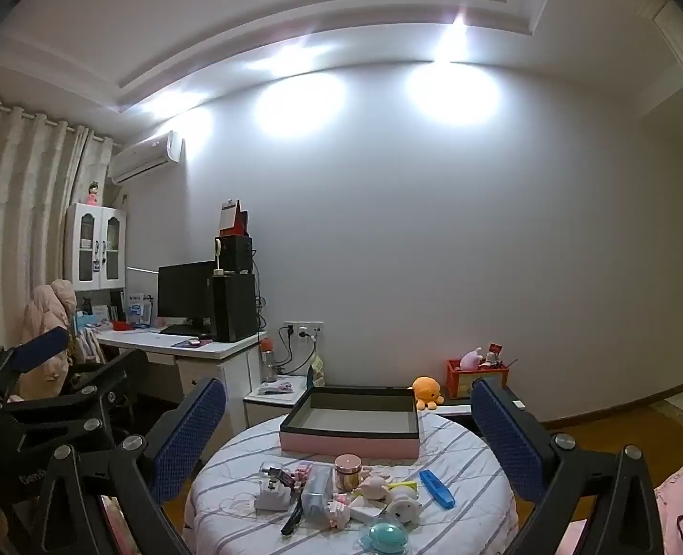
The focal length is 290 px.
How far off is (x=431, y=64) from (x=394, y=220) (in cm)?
123.8

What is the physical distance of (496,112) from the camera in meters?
1.530

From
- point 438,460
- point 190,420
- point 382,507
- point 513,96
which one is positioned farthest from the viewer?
point 513,96

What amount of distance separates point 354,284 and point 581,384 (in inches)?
67.30

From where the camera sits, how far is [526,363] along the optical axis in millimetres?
1492

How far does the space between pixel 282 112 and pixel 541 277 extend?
79.26 inches

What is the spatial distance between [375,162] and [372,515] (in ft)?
5.647

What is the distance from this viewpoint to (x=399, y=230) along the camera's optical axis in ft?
5.417

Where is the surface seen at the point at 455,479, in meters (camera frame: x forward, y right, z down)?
(0.385, 0.194, 0.341)

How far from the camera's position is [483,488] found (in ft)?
1.127

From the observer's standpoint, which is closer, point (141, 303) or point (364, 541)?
point (364, 541)

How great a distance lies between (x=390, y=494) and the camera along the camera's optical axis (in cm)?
34.0

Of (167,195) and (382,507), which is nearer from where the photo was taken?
(382,507)

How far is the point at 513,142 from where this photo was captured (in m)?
1.512

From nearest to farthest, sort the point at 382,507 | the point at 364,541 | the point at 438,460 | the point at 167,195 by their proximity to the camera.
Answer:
1. the point at 364,541
2. the point at 382,507
3. the point at 438,460
4. the point at 167,195

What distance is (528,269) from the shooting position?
1.501 m

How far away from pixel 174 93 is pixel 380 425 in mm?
2570

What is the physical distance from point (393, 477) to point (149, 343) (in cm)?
158.9

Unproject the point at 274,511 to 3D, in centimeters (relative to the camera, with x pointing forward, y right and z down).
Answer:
(33.1, -10.4, 34.9)

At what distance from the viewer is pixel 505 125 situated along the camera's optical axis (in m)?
1.519

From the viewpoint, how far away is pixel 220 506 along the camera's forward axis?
0.326m

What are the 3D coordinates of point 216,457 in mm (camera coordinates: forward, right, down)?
(466, -253, 354)

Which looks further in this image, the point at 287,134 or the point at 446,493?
the point at 287,134
